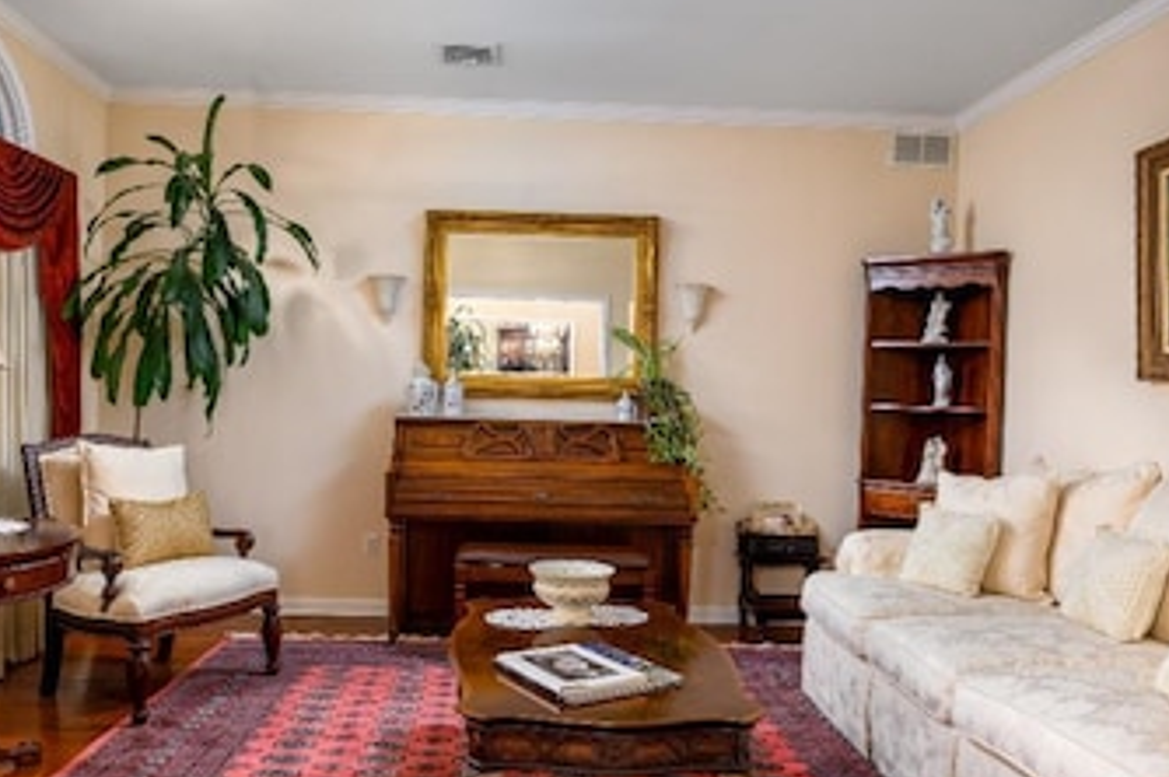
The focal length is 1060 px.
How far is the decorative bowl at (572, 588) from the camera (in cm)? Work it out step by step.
Edges: (530, 576), (613, 576)
Real size ≈ 24.8 cm
Size in pixels = 613 - 530 = 83 px
Distance = focal length × real size / size in pixels = 1060 × 24.8 / 83 = 316.7 cm
